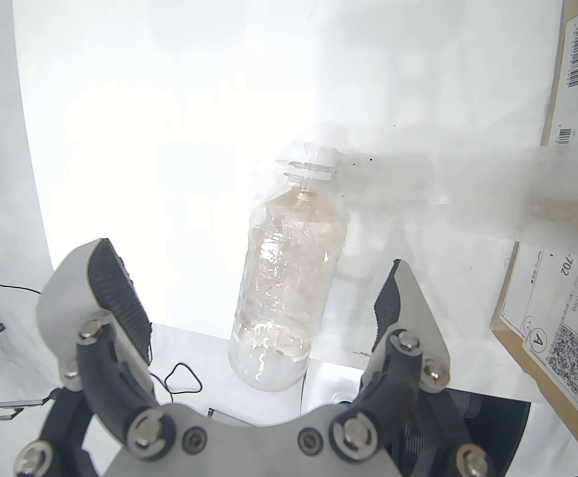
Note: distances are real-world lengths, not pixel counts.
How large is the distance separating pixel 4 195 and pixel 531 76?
154.7 centimetres

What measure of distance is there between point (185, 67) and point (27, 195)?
121.9 cm

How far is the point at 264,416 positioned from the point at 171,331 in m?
0.541

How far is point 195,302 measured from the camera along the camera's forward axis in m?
0.263

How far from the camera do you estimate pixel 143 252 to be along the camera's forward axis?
25.3 cm

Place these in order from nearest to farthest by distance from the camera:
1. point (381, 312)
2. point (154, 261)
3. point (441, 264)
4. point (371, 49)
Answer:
point (381, 312) < point (371, 49) < point (441, 264) < point (154, 261)

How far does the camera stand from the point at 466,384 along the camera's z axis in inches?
9.71

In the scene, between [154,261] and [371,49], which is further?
[154,261]

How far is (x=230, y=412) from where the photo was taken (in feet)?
3.721

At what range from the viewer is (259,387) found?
7.81 inches

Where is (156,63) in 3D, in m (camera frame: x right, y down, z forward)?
(-0.102, -0.137, 0.201)

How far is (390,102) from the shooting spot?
19.2 centimetres

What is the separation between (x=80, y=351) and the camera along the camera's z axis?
73 millimetres

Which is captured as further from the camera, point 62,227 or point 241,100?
point 62,227

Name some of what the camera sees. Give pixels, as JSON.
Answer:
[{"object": "clear plastic bottle", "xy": [288, 277]}]

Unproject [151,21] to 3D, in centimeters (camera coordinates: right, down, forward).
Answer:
(-10.2, -16.4, 19.2)

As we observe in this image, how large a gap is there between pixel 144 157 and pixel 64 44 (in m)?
0.117

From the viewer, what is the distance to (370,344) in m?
0.248
